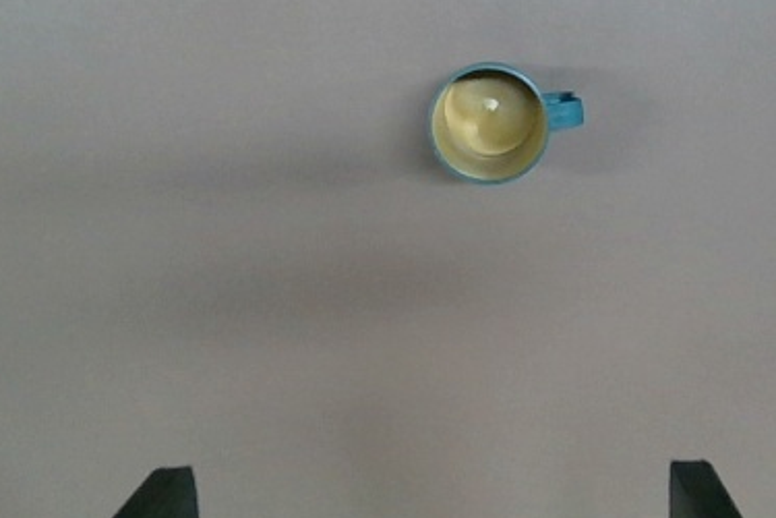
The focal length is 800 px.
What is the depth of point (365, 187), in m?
0.65
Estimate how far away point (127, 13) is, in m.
0.63
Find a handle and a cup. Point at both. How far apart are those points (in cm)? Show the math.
Handle: at (561, 104), depth ~ 60.0 cm
Cup: at (493, 121), depth ~ 62.0 cm
Gap in the image plane ~ 5.2 cm
Depth gap = 62.0 - 60.0 = 2.0 cm
Distance = sqrt(gap in the image plane**2 + depth gap**2) = sqrt(5.2**2 + 2.0**2) = 5.6 cm
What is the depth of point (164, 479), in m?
0.15
